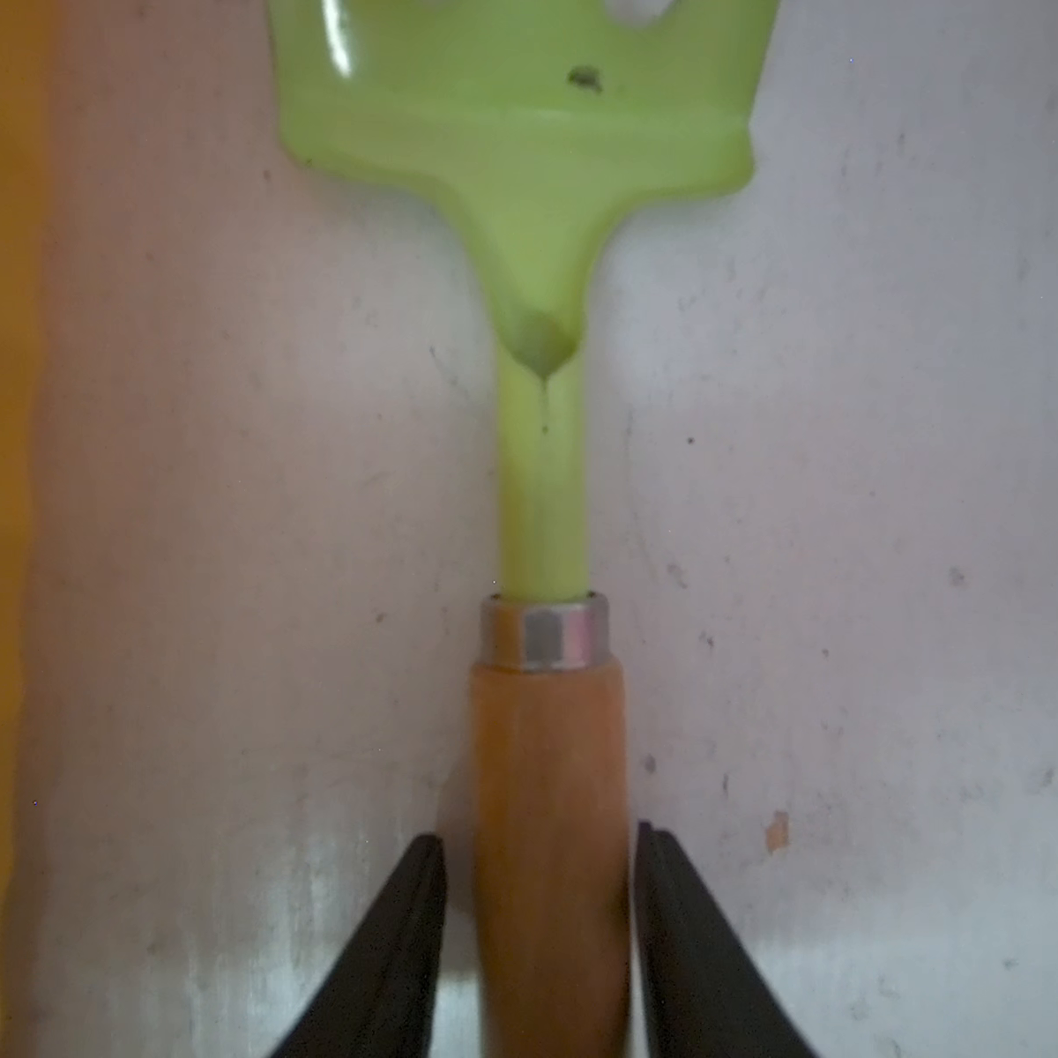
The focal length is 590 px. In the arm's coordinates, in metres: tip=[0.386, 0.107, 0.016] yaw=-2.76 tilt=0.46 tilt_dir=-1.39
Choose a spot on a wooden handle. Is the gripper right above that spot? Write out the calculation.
Wooden handle: at (546, 731)
Spot straight below the gripper: (552, 865)
Offset right in the image ≈ -0.003 m
Offset up in the image ≈ 0.026 m
Image right, in the arm's axes = (cos(yaw), sin(yaw)) = (cos(-2.76), sin(-2.76)) = (-0.928, -0.372)
Image up, in the arm's axes = (-sin(yaw), cos(yaw)) = (0.372, -0.928)
Move = offset right × image right + offset up × image up = -0.003 × (-0.928, -0.372) + 0.026 × (0.372, -0.928) = (0.012, -0.023) m
New position = tip + move = (0.386, 0.107) + (0.012, -0.023) = (0.398, 0.084) m
Distance to move = √(0.012² + (-0.023)²) = 0.026 m
Lined up (within 0.02 m)? 0.026 ≥ 0.02, so no
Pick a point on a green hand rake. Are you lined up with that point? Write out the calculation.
Green hand rake: at (540, 274)
Spot straight below the gripper: (552, 865)
Offset right in the image ≈ -0.003 m
Offset up in the image ≈ 0.084 m
Image right, in the arm's axes = (cos(yaw), sin(yaw)) = (cos(-2.76), sin(-2.76)) = (-0.928, -0.372)
Image up, in the arm's axes = (-sin(yaw), cos(yaw)) = (0.372, -0.928)
Move = offset right × image right + offset up × image up = -0.003 × (-0.928, -0.372) + 0.084 × (0.372, -0.928) = (0.034, -0.077) m
New position = tip + move = (0.386, 0.107) + (0.034, -0.077) = (0.420, 0.030) m
Distance to move = √(0.034² + (-0.077)²) = 0.084 m
Lined up (within 0.02 m)? 0.084 ≥ 0.02, so no
